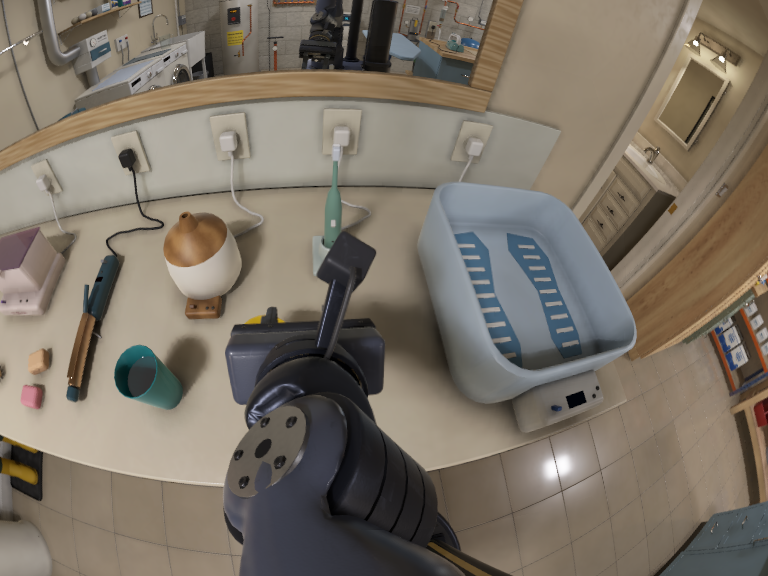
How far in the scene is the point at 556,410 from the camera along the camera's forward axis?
0.348 meters

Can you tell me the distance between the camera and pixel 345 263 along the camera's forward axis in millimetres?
160

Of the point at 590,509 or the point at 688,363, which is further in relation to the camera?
the point at 688,363

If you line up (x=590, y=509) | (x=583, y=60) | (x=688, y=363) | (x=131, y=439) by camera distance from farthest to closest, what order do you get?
(x=688, y=363) → (x=590, y=509) → (x=583, y=60) → (x=131, y=439)

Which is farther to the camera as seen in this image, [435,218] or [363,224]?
[363,224]

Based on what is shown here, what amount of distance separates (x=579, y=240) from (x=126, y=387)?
31.28 inches

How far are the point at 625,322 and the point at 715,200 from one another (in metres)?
1.429

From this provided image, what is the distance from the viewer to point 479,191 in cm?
53.4

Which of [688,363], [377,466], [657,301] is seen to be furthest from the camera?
[688,363]

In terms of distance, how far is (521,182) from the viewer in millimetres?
720

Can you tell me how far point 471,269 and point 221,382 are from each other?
0.449m

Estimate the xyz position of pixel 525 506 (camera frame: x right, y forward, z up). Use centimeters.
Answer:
(64.8, 105.7, -100.1)

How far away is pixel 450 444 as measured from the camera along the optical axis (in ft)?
1.277

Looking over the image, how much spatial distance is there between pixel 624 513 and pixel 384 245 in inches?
76.48

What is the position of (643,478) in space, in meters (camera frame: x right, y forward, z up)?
(1.560, 1.122, -1.145)

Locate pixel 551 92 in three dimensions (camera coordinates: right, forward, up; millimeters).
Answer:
(367, 510, 429)

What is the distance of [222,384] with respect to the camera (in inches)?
15.22

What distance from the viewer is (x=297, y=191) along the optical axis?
63.3cm

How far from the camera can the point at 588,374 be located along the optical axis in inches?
15.59

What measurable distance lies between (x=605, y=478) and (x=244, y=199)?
2.009m

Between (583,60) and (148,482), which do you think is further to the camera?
(148,482)

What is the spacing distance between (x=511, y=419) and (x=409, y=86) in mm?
587

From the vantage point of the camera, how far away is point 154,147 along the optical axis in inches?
18.29
